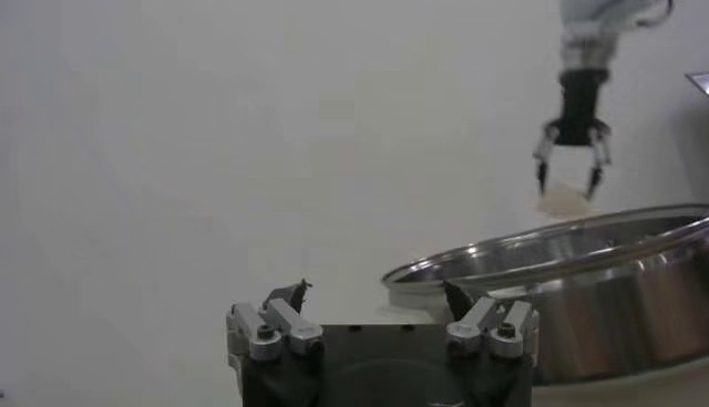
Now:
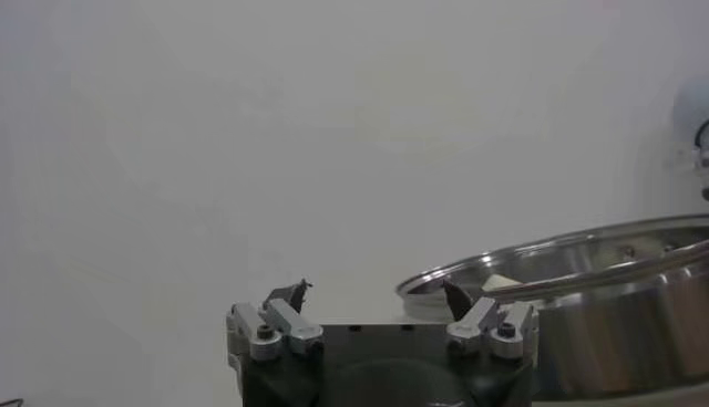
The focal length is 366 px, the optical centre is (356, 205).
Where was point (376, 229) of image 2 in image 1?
[363, 221]
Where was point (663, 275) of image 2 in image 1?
[640, 262]
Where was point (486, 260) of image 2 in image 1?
[472, 251]
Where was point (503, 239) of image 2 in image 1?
[489, 231]
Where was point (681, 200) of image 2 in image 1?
[662, 193]
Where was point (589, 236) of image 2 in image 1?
[573, 227]
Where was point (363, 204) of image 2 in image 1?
[351, 196]
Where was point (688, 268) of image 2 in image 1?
[664, 254]
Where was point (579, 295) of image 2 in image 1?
[560, 282]
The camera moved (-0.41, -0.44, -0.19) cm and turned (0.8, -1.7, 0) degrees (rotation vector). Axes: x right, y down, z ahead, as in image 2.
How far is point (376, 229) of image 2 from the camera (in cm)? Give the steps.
In image 1: (363, 221)
Lens distortion: small
With the camera's turn undone = (363, 221) rotated by (-0.8, 1.7, 0) degrees = (374, 226)
Disparity in y = 226 - 229 = -3 px, too small to triangulate
Depth by eye ≈ 70.7 cm
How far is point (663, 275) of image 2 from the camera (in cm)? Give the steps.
In image 1: (640, 262)
Lens distortion: small
With the camera's turn undone = (640, 262) rotated by (-0.8, 1.7, 0) degrees = (659, 269)
Disparity in y = 269 - 275 = -6 px, too small to triangulate
Depth by eye ≈ 20.9 cm
